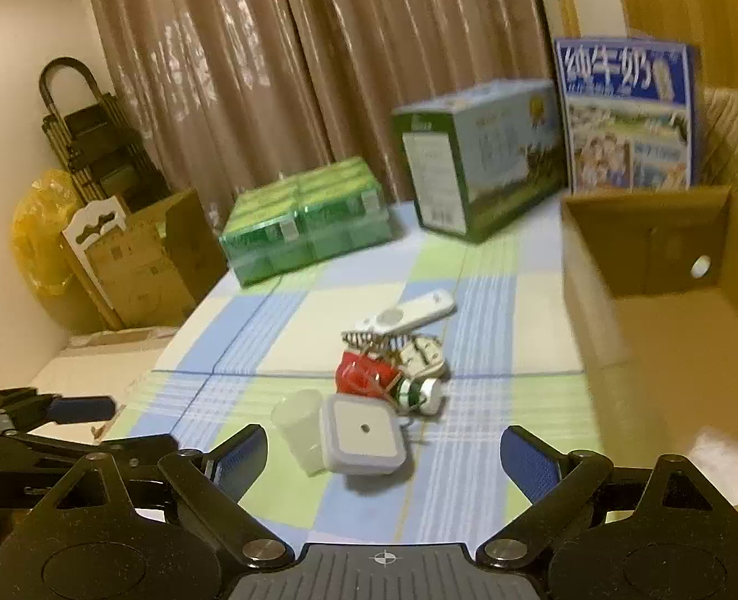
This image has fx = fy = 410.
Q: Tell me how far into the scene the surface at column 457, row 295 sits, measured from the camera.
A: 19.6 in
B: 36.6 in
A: A: 19.6 in
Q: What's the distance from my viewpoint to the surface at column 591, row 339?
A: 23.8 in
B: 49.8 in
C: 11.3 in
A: C: 11.3 in
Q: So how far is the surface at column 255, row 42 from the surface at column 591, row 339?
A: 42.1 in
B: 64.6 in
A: B: 64.6 in
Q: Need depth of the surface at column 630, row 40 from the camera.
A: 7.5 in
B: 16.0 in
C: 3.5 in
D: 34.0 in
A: B: 16.0 in
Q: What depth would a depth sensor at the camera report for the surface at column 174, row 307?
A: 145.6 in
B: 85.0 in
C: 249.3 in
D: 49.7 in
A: D: 49.7 in
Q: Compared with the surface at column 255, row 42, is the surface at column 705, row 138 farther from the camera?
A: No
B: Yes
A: A: No
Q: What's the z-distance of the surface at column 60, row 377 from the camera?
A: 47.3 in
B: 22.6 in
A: A: 47.3 in
